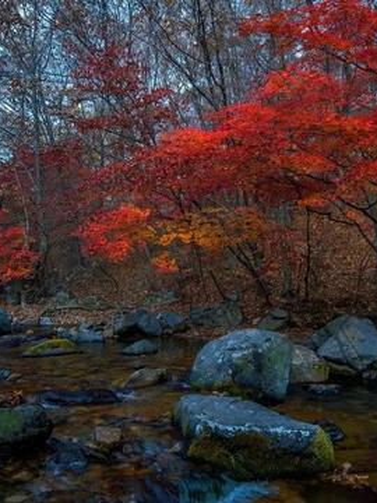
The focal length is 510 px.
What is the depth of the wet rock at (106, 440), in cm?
557.4
